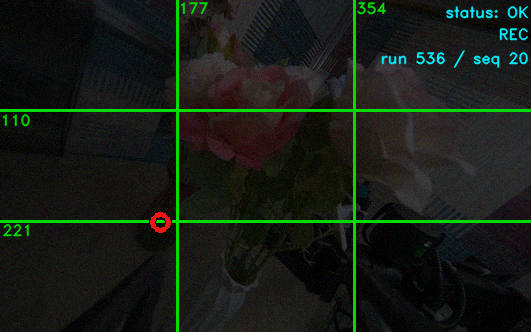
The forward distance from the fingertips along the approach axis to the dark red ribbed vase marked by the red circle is 26.7 centimeters.
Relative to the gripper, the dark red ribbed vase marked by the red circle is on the left.
